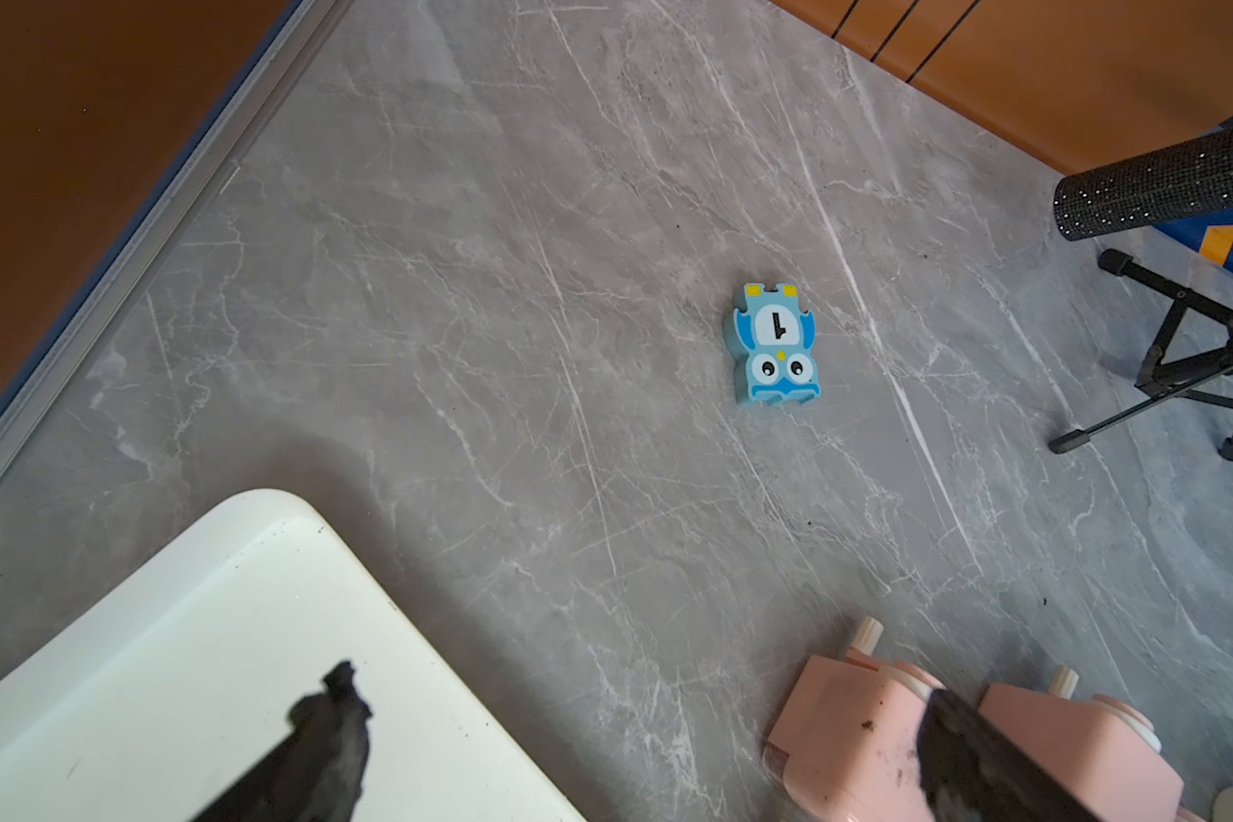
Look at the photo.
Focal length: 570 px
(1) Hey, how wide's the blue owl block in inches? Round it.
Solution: 2in
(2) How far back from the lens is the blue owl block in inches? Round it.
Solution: 14in
